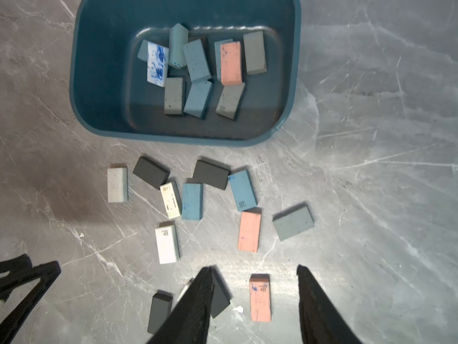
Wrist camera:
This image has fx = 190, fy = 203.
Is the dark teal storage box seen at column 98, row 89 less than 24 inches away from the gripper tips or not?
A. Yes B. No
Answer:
A.
